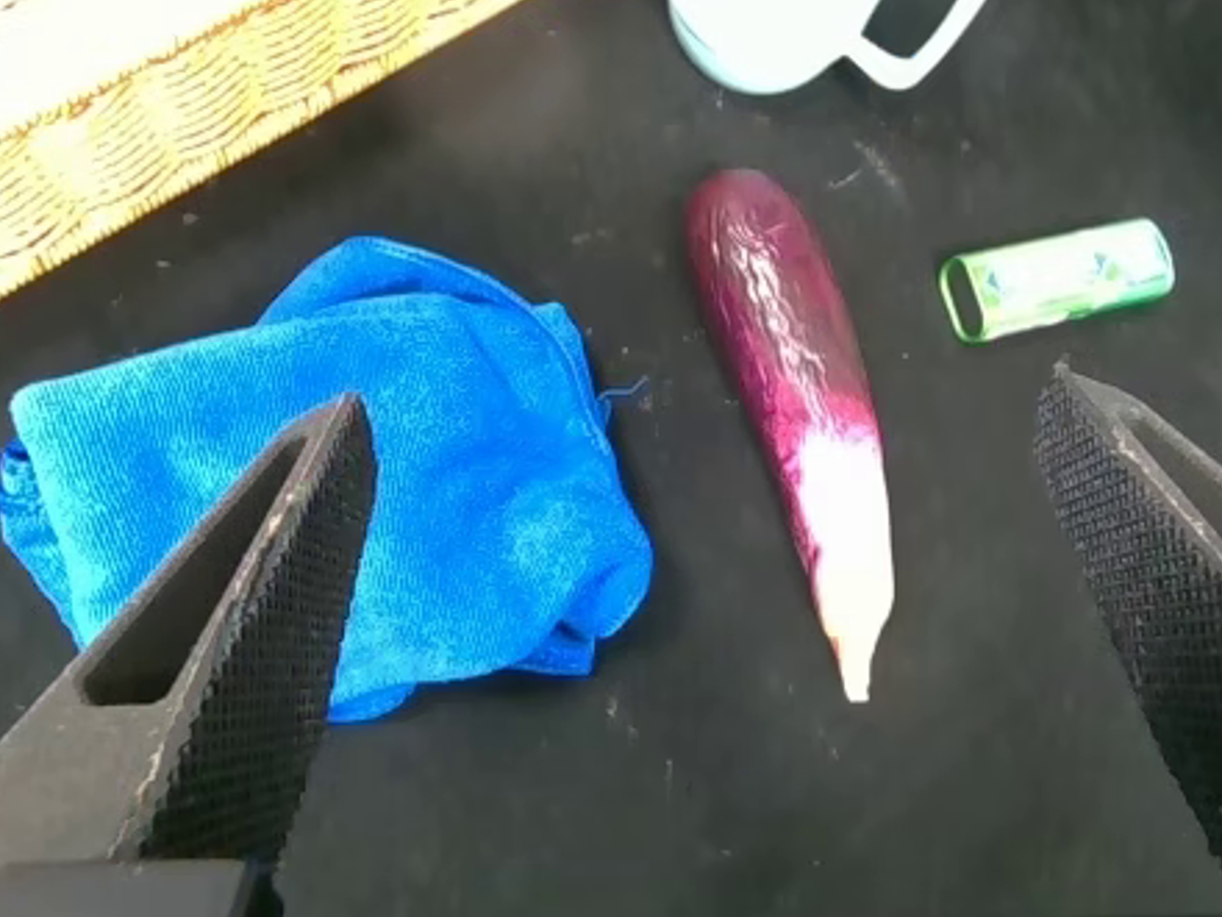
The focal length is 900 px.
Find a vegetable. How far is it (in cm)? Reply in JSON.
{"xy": [776, 309], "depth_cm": 27.7}
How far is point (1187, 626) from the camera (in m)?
0.090
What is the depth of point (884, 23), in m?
0.321
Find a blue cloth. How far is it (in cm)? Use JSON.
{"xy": [504, 568], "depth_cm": 23.3}
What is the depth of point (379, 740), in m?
0.259
